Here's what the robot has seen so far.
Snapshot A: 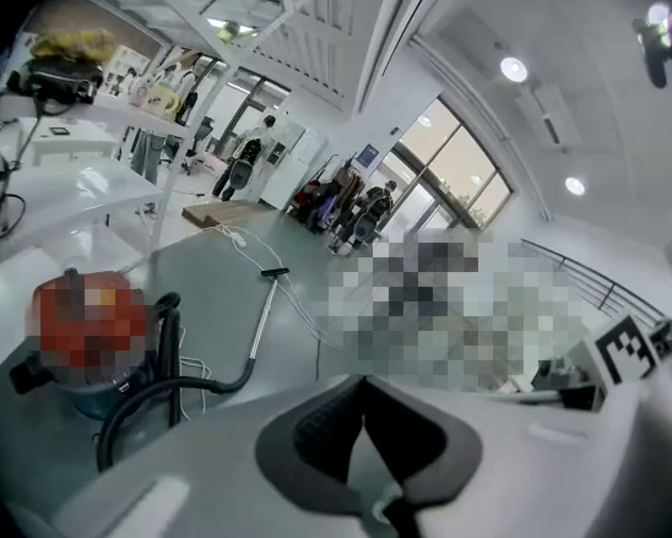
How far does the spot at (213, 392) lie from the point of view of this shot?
around 1.8 feet

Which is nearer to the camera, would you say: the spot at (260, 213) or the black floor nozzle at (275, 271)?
the black floor nozzle at (275, 271)

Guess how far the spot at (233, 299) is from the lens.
around 3.6 feet

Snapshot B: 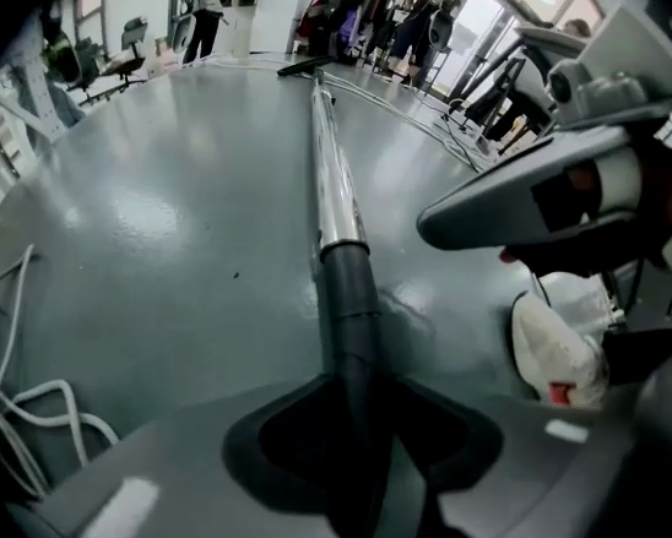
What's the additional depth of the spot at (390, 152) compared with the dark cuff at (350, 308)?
around 0.6 feet

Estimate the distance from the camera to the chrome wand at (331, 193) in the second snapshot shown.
around 0.5 feet

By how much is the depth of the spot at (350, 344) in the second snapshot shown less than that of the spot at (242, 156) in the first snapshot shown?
8.6 feet

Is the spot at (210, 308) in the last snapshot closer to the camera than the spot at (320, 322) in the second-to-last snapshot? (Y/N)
Y

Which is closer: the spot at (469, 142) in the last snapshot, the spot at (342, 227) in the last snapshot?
the spot at (342, 227) in the last snapshot

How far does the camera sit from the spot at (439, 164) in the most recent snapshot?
around 1.1 feet

